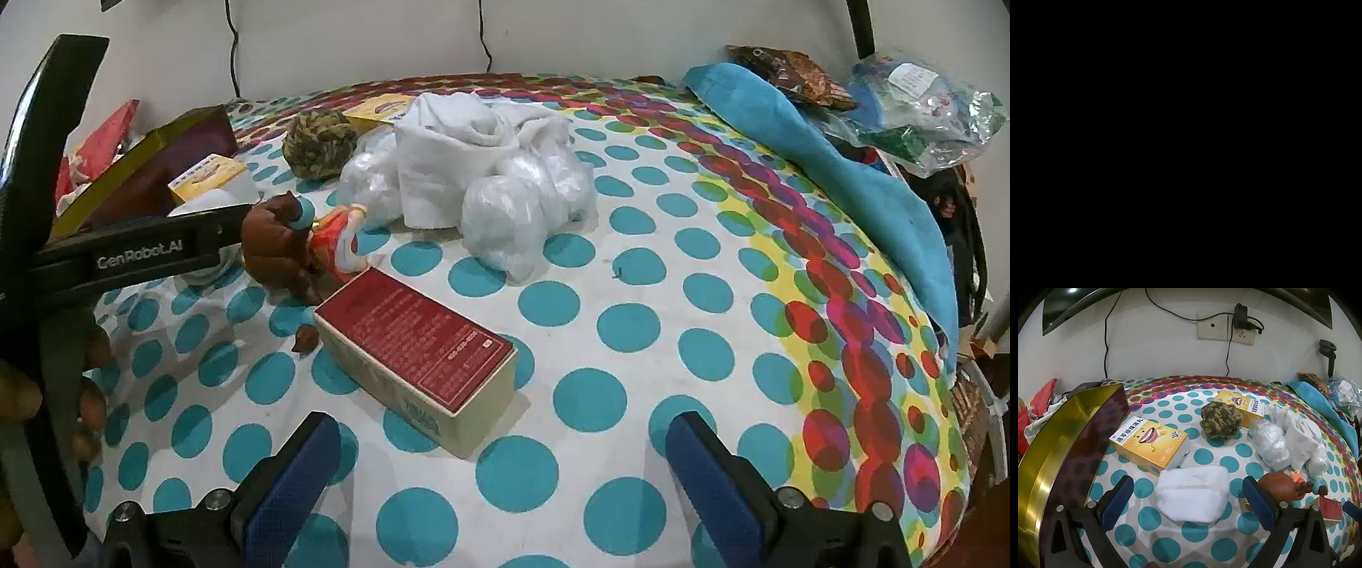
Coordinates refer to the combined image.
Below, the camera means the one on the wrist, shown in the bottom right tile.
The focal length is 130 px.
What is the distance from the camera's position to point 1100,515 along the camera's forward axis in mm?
52

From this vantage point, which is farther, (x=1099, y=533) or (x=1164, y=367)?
(x=1164, y=367)

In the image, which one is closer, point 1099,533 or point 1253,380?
point 1099,533

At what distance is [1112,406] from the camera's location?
0.608 ft

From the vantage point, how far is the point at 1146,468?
144 millimetres

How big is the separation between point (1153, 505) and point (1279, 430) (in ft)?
0.58

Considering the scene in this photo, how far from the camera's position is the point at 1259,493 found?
0.08 m

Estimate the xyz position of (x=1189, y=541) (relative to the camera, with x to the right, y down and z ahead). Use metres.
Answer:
(0.001, 0.095, 0.093)

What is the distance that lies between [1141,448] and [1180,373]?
31.6 cm

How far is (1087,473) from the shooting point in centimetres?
12.4

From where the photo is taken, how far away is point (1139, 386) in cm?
33.1

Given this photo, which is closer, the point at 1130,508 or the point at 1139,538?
the point at 1139,538

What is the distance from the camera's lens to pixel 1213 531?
9.9cm

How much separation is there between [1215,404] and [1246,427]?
7.7 cm

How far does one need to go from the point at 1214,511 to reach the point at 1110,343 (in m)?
0.48

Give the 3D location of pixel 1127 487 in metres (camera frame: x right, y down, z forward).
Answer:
(-0.048, 0.040, 0.090)

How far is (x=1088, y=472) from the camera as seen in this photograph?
0.418 feet
